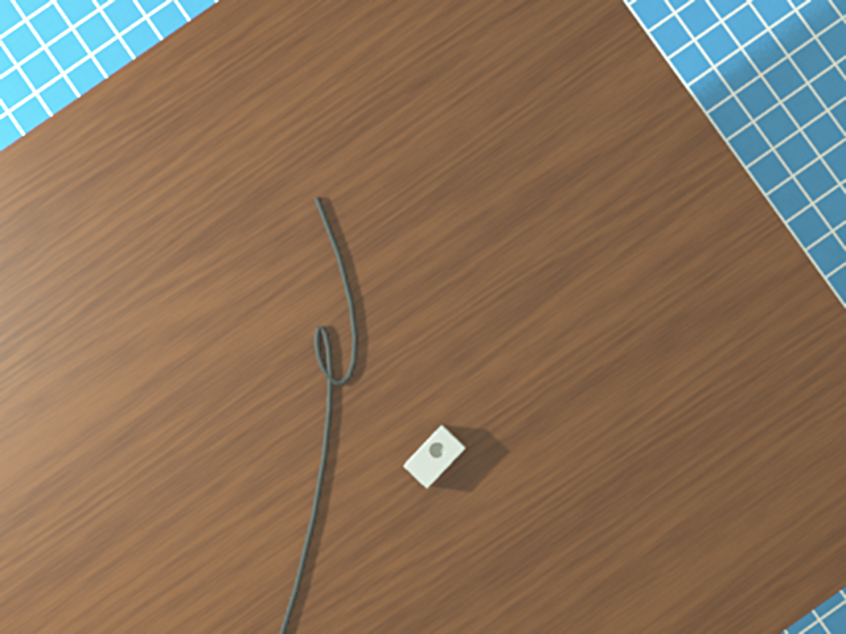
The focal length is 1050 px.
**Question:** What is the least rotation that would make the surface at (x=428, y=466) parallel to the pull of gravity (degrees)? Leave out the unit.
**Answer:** 90

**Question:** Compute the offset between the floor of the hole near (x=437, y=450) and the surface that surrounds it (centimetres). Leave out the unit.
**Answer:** 0.7

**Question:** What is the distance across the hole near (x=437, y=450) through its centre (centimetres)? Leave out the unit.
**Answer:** 1.7

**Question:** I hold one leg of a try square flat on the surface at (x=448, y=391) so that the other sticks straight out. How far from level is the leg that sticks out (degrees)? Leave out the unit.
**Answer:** 90

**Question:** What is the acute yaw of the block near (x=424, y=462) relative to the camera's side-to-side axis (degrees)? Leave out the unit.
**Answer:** 46

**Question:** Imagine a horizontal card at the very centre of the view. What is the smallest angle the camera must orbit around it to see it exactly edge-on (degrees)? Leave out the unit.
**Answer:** 88

